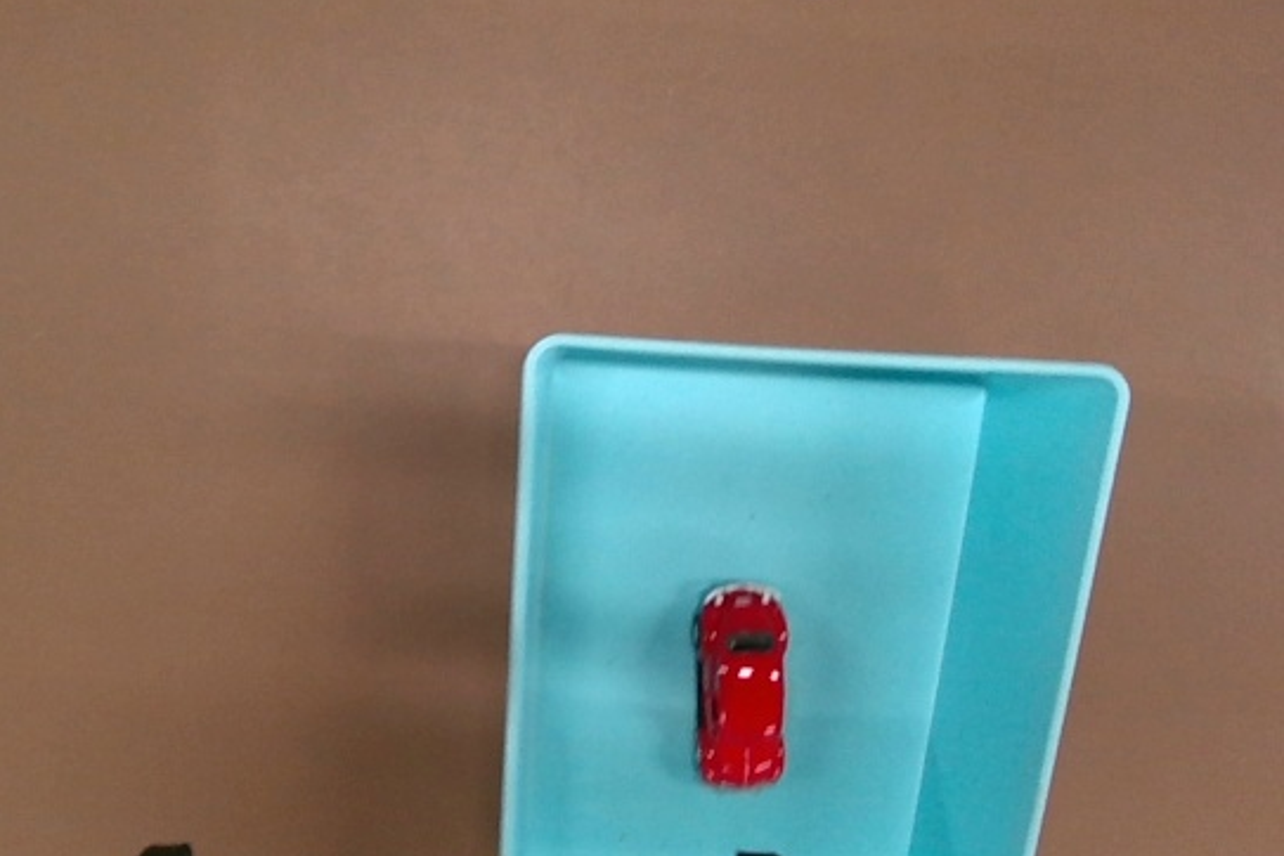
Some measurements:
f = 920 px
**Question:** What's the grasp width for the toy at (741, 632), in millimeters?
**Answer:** ~42 mm

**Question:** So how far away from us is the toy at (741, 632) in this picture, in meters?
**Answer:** ~0.455 m

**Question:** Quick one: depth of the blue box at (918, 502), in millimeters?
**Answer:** ~472 mm

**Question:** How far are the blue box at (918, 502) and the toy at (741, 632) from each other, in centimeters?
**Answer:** ~11.8 cm

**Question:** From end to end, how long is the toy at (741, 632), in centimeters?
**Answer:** ~10.1 cm

